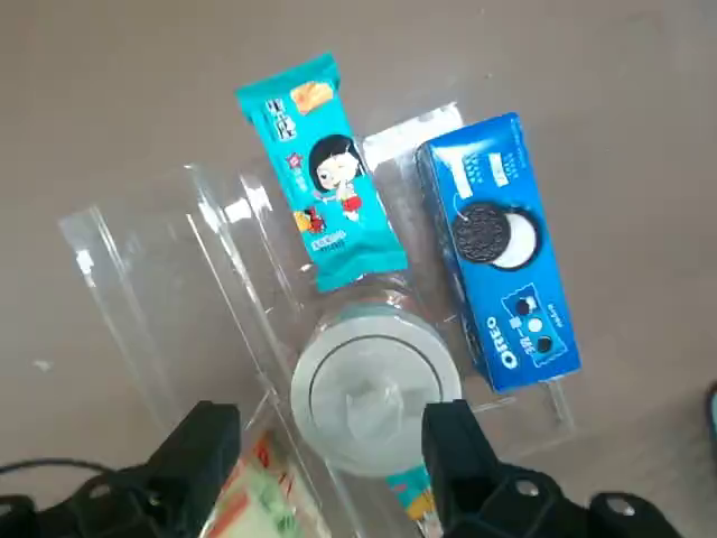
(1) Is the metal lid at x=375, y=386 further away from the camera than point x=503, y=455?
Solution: no
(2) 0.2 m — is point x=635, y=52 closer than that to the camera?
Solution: no
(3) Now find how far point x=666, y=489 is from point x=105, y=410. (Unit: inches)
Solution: The distance is about 20.0 in.
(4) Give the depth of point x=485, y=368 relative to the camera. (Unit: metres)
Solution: It's about 0.294 m away.
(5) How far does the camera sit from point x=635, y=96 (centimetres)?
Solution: I'd say 34.8 cm.
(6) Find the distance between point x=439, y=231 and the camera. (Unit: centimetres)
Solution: I'd say 31.8 cm.
